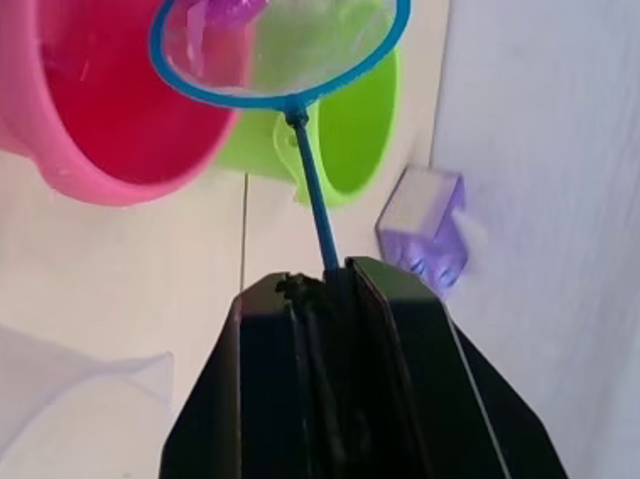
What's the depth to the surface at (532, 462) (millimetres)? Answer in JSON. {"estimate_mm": 61}
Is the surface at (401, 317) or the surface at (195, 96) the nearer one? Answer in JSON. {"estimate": "surface at (401, 317)"}
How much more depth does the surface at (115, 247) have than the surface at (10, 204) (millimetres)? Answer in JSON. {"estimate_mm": 68}
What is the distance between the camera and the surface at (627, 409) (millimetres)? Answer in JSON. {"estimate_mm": 791}
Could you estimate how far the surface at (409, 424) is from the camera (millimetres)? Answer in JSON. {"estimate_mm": 61}
